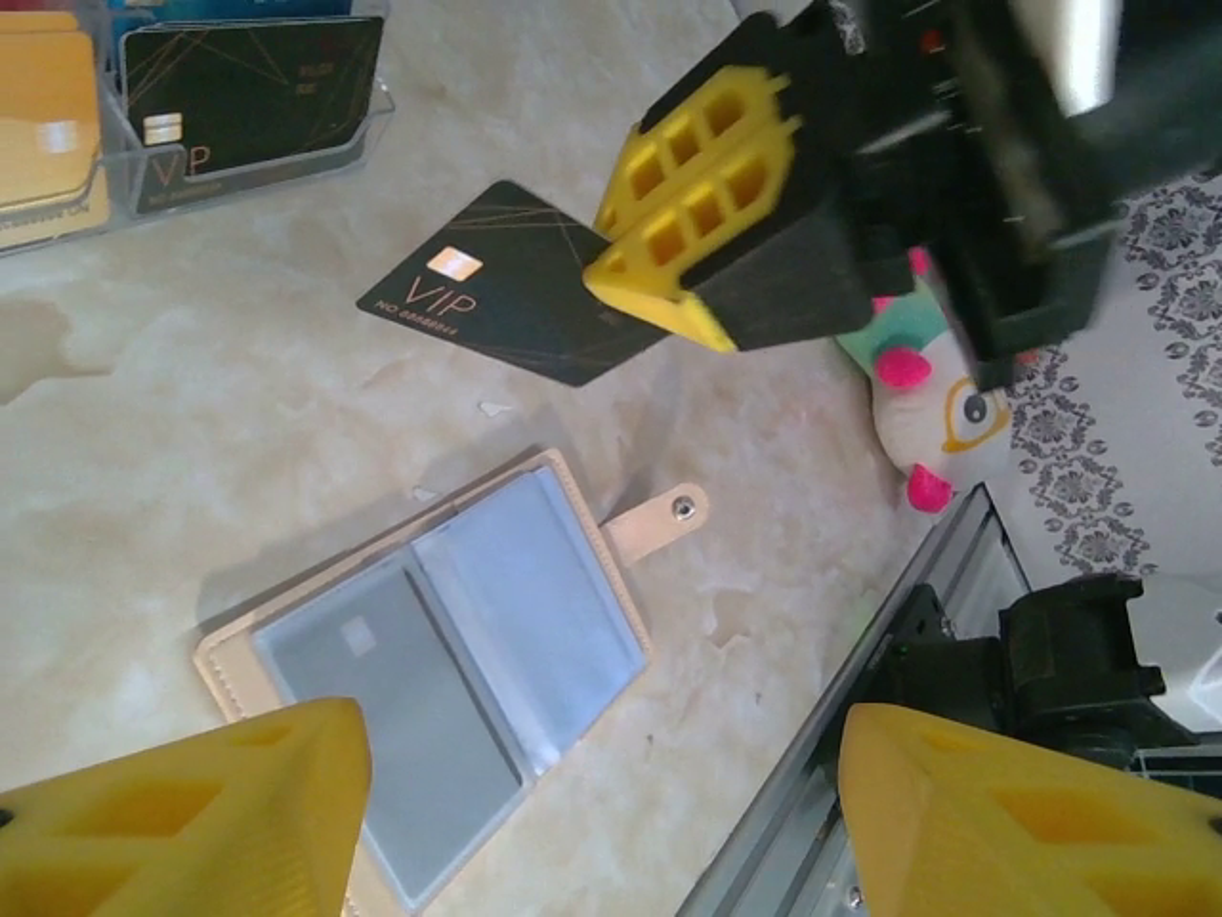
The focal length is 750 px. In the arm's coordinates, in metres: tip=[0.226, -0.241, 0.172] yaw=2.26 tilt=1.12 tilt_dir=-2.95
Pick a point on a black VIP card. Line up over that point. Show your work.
Black VIP card: at (493, 287)
Where the gripper would land: (179, 784)
Gap right in the image ~ 0.014 m
Gap up in the image ~ 0.111 m
Image right, in the arm's axes = (cos(yaw), sin(yaw)) = (cos(2.26), sin(2.26)) = (-0.636, 0.772)
Image up, in the arm's axes = (-sin(yaw), cos(yaw)) = (-0.772, -0.636)
Move = gap right * image right + gap up * image up = 0.014 * (-0.636, 0.772) + 0.111 * (-0.772, -0.636) = (-0.095, -0.060) m
Goal = tip + move = (0.226, -0.241) + (-0.095, -0.060) = (0.131, -0.301) m
Distance to move = sqrt((-0.095)**2 + (-0.060)**2) = 0.112 m
Already lined up (within 0.02 m)? 0.112 >= 0.02, so no
